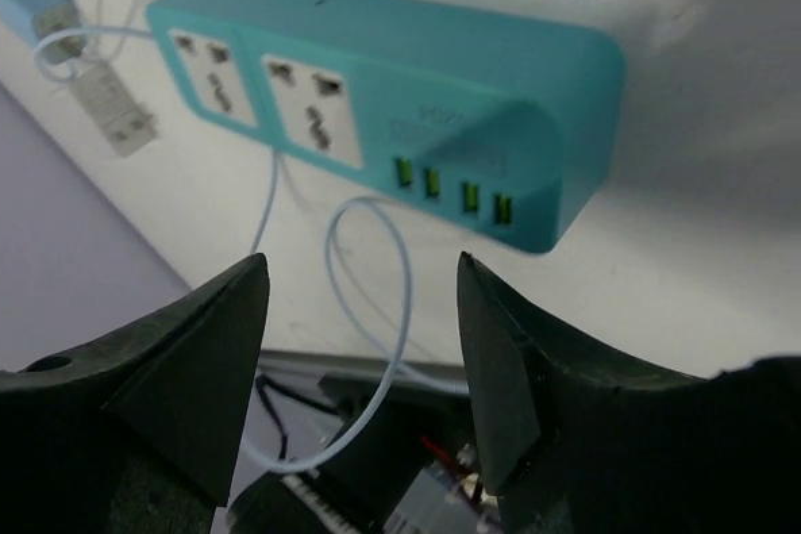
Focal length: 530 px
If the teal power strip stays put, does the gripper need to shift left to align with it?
no

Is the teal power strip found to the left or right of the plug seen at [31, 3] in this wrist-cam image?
right

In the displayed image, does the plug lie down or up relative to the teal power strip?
up

